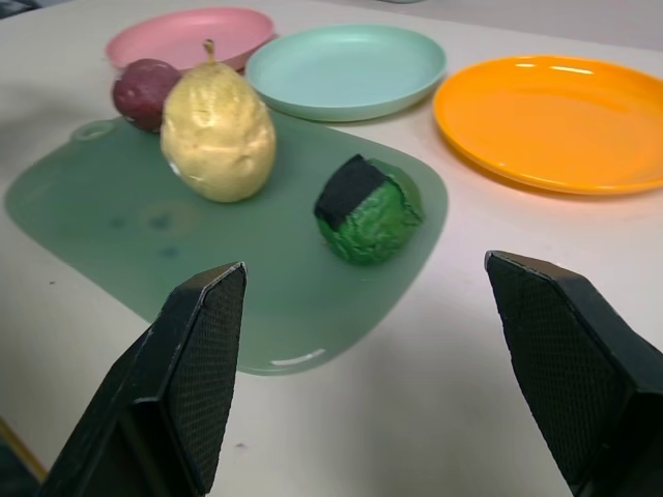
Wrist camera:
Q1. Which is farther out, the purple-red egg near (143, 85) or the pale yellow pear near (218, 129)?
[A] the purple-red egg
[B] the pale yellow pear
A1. A

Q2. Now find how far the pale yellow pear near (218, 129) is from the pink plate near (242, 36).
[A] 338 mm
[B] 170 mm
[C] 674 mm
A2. A

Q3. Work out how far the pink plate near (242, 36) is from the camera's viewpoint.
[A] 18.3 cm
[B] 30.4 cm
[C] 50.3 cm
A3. C

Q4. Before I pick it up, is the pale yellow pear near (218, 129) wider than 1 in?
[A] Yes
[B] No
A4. A

